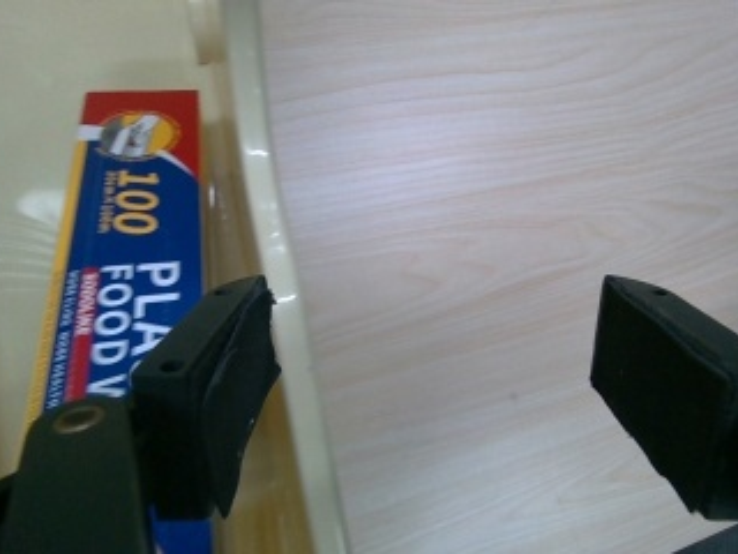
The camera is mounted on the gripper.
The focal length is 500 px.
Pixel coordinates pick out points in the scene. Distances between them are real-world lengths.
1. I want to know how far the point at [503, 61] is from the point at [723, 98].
Roughly 18.8 cm
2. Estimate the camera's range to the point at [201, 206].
Roughly 20.5 cm
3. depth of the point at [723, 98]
Roughly 37.6 cm
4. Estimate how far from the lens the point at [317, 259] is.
Roughly 30.5 cm
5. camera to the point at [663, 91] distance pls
Roughly 36.3 cm
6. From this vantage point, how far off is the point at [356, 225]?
Roughly 31.0 cm
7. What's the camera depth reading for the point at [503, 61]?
Roughly 33.3 cm
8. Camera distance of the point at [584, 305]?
Roughly 34.8 cm
